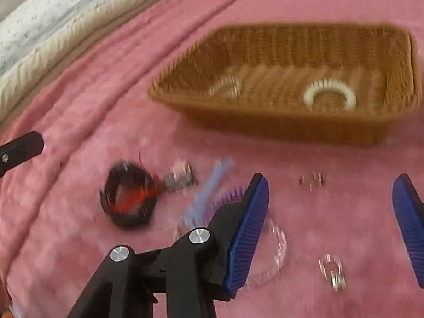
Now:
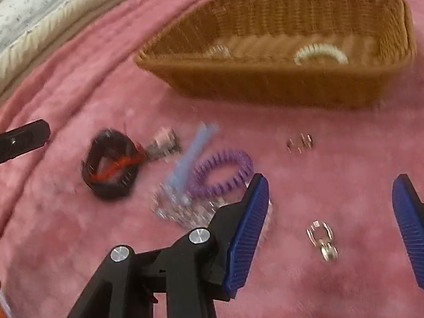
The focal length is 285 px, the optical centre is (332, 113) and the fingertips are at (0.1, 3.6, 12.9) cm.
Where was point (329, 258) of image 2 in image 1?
[338, 289]
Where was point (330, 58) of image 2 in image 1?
[339, 95]
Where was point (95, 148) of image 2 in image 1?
[112, 178]
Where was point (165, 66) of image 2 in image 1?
[180, 103]
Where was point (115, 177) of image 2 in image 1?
[135, 209]
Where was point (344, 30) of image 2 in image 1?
[352, 62]
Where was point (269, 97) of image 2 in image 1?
[280, 133]
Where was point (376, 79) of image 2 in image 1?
[383, 124]
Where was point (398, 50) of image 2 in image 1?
[405, 94]
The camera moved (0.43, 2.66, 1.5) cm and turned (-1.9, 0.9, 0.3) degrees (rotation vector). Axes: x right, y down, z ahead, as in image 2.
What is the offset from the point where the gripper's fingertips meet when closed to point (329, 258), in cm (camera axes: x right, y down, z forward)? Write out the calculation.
Same point in image 1: (338, 289)
Lens distortion: too large to triangulate
Depth ~ 15.8 cm
Right of the camera ~ -0.2 cm
Down from the camera ~ 8.9 cm
Offset = (right, down, depth) - fingertips = (-0.2, 8.9, 15.8) - (0.1, 3.6, 12.9) = (-0.3, 5.3, 2.9) cm
Would the fingertips close on that exact spot? no
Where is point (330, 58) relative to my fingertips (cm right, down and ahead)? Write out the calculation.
Same point in image 1: (339, 95)
Lens distortion: small
With the camera's turn undone = (339, 95) rotated by (1.9, -0.9, -0.3) degrees = (334, 85)
Disparity in y = 85 - 58 = 27 px
Pixels from centre = 85 - 113 = -28 px
Depth = (focal length * move down - pixels from centre * move ahead) / disparity = (285 * 2.66 - (-28) * 1.5) / 27 = (758.1 - (-42)) / 27 = 800.1 / 27 = 29.6 cm
Right of the camera = (x - centre x) * depth / focal length = (330 - 332) * 29.6 / 285 = -0.2 cm
Down from the camera = (y - centre y) * depth / focal length = (58 - 113) * 29.6 / 285 = -5.7 cm
Offset = (right, down, depth) - fingertips = (-0.2, -5.7, 29.6) - (0.1, 3.6, 12.9) = (-0.3, -9.3, 16.7) cm
Would the fingertips close on that exact spot? no
